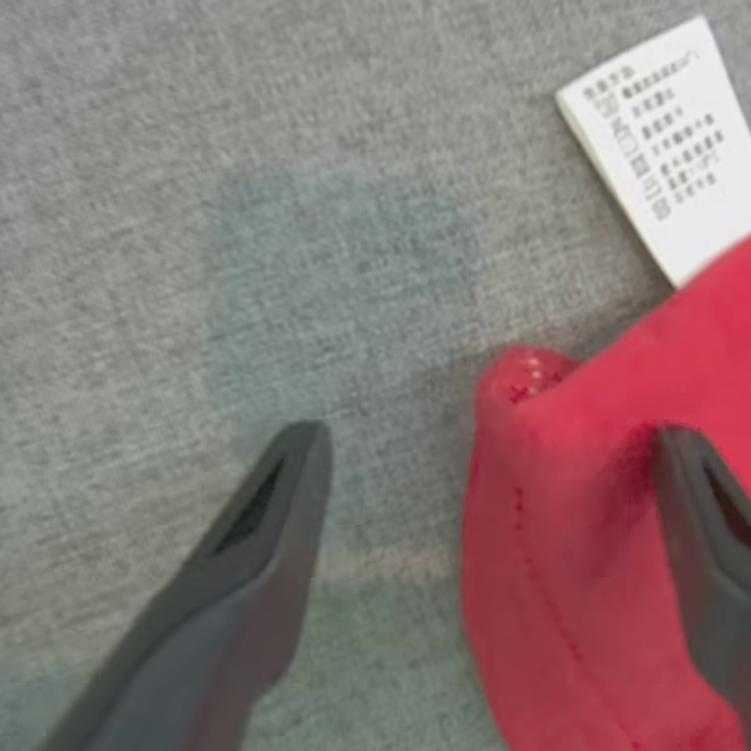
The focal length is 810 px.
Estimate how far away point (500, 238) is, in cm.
11.6
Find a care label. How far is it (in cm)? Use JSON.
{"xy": [672, 149], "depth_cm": 11.9}
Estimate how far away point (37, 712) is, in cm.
10.8
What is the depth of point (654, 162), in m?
0.117
